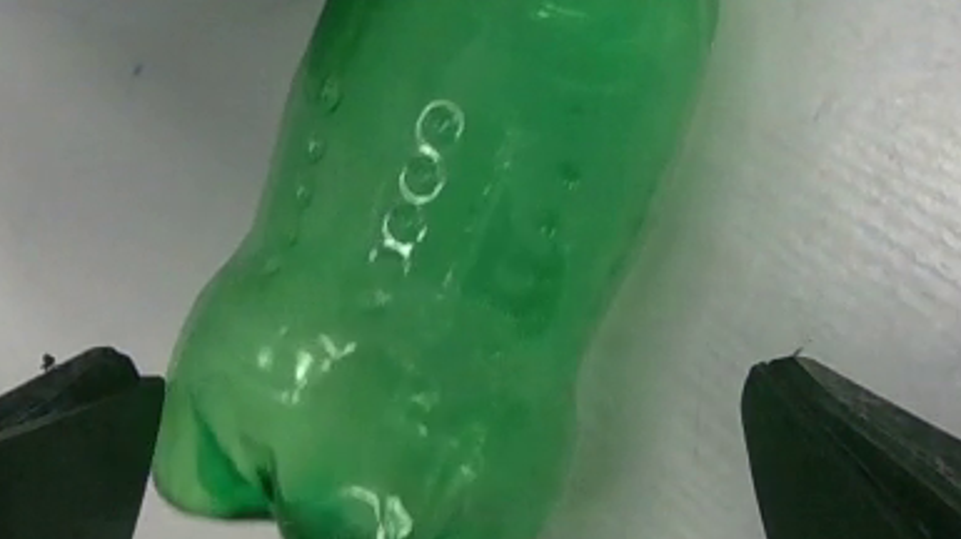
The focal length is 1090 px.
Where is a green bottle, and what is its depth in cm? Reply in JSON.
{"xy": [400, 310], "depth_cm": 14.5}
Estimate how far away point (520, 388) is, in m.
0.152
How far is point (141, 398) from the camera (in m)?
0.144
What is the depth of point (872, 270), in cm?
17.6
